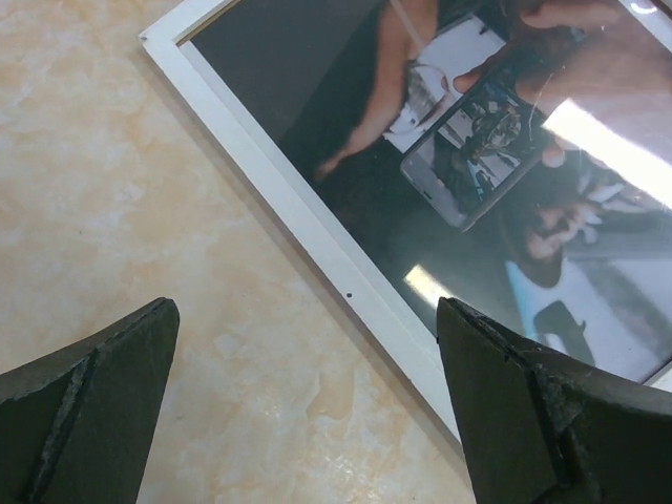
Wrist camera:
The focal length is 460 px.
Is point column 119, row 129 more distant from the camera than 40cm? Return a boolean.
false

